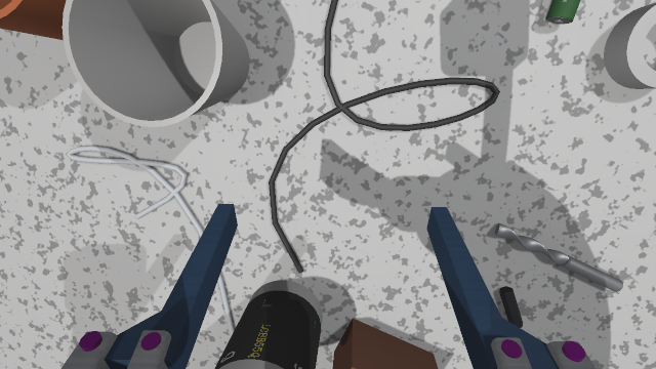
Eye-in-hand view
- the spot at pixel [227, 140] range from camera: 247 mm
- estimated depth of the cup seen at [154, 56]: 213 mm
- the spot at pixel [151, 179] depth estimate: 260 mm
